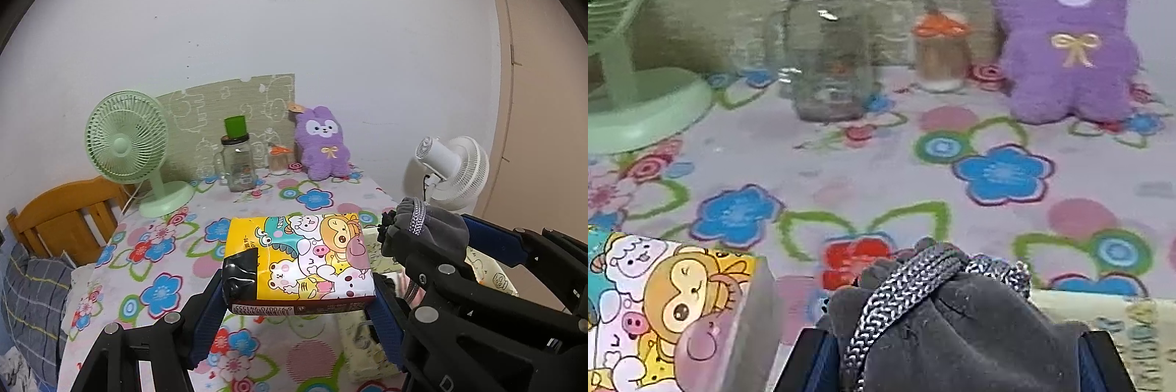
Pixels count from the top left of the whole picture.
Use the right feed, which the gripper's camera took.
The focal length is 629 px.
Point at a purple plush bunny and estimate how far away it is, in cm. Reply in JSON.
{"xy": [1066, 21], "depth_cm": 57.0}
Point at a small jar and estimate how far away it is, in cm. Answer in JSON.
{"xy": [942, 49], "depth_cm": 62.8}
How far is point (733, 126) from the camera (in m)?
0.607
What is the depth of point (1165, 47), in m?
0.712
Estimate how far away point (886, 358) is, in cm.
11.2
